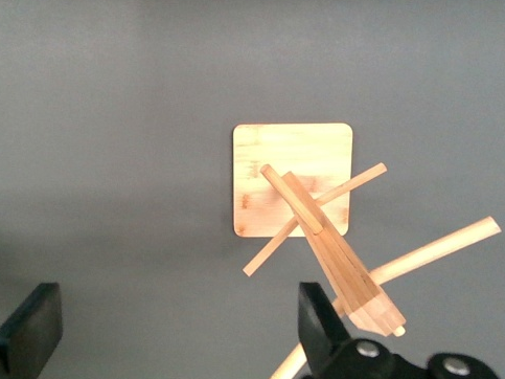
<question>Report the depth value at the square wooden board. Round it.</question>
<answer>22 inches or so.</answer>
